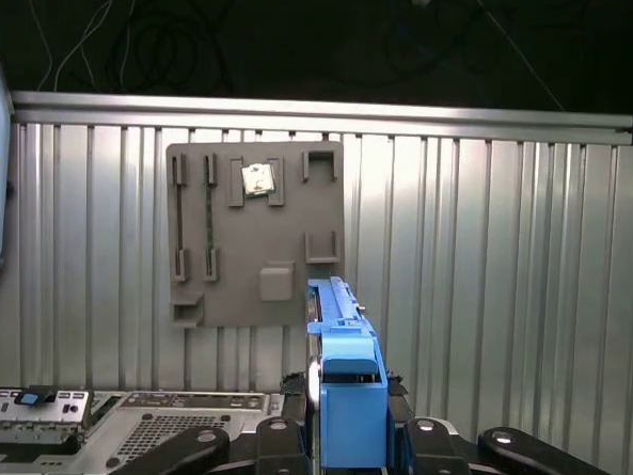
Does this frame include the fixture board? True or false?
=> True
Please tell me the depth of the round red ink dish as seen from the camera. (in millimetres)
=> I can't find the round red ink dish in this picture.
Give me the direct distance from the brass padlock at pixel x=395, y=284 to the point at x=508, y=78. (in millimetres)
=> I can't find the brass padlock in this picture.
